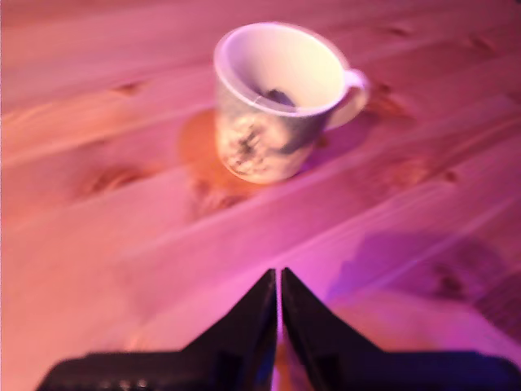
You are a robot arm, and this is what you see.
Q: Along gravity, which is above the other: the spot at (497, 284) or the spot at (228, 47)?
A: the spot at (228, 47)
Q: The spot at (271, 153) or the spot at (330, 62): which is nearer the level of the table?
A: the spot at (271, 153)
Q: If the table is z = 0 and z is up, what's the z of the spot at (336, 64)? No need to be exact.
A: about 3 inches
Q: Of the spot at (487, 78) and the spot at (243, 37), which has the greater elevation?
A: the spot at (243, 37)
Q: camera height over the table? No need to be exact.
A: about 9 inches
